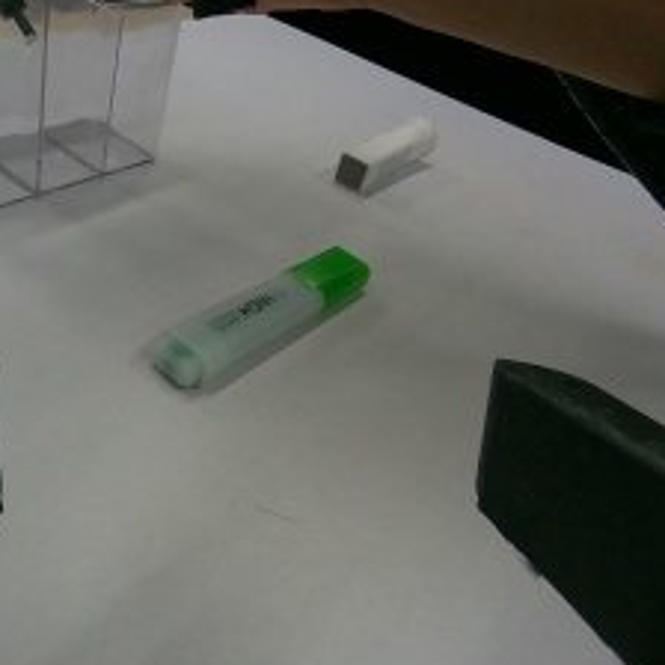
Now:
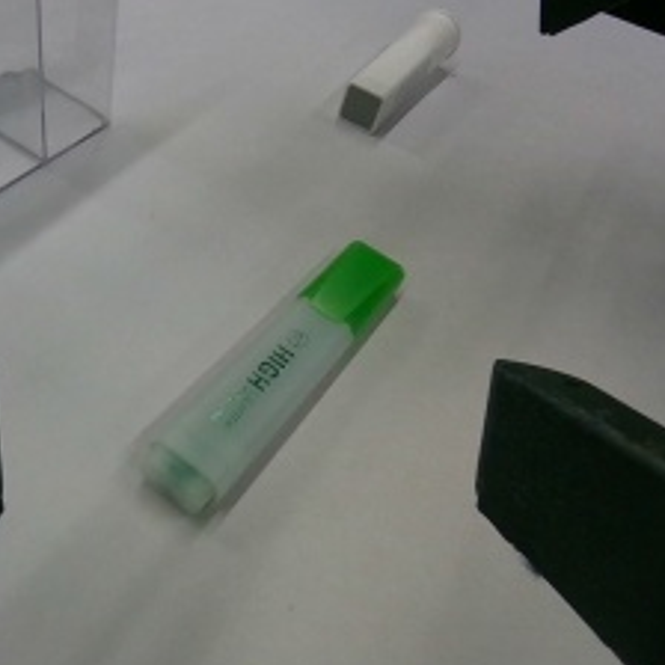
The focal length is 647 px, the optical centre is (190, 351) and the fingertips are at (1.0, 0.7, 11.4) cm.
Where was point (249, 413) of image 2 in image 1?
[235, 327]
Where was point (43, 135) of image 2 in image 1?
[104, 158]
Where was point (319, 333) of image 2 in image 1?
[297, 293]
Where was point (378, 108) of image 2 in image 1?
[365, 173]
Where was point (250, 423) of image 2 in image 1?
[235, 333]
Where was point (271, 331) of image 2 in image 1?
[260, 287]
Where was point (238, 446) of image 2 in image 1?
[226, 345]
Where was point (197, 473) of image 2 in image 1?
[192, 353]
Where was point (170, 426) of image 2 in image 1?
[175, 325]
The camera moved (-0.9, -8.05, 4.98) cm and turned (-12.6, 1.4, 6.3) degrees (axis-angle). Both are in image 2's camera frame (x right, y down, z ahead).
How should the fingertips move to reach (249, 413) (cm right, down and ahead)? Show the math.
Same point in image 1: (235, 327)
Lens distortion: small
Without the rotation = (235, 327) rotated by (12.6, -1.4, -6.3) degrees = (209, 177)
Shift in y = 177 − 413 = -236 px
Pixels from centre = 177 − 351 = -174 px
Depth = (focal length × move down − pixels from centre × move ahead) ÷ shift = (647 × (-8.05) − (-174) × 4.98) ÷ (-236) = (-5208.35 − (-866.52)) ÷ (-236) = -4341.83 ÷ (-236) = 18.4 cm
Right of the camera = (x − centre x) × depth ÷ focal length = (249 − 190) × 18.4 ÷ 647 = 1.7 cm
Down from the camera = (y − centre y) × depth ÷ focal length = (413 − 351) × 18.4 ÷ 647 = 1.8 cm
From the fingertips = (right, down, depth) − fingertips = (1.7, 1.8, 18.4) − (1.0, 0.7, 11.4) = (0.7, 1.1, 7.0) cm
Would closing now pinch that exact spot? no
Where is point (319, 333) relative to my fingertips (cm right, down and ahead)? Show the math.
Same point in image 1: (297, 293)
Lens distortion: small
Without the rotation = (297, 293) rotated by (12.6, -1.4, -6.3) degrees = (270, 134)
Shift in y = 134 − 333 = -199 px
Pixels from centre = 134 − 351 = -217 px
Depth = (focal length × move down − pixels from centre × move ahead) ÷ shift = (647 × (-8.05) − (-217) × 4.98) ÷ (-199) = (-5208.35 − (-1080.66)) ÷ (-199) = -4127.69 ÷ (-199) = 20.7 cm
Right of the camera = (x − centre x) × depth ÷ focal length = (319 − 190) × 20.7 ÷ 647 = 4.1 cm
Down from the camera = (y − centre y) × depth ÷ focal length = (333 − 351) × 20.7 ÷ 647 = -0.6 cm
From the fingertips = (right, down, depth) − fingertips = (4.1, -0.6, 20.7) − (1.0, 0.7, 11.4) = (3.1, -1.3, 9.3) cm
Would closing now pinch that exact spot? no
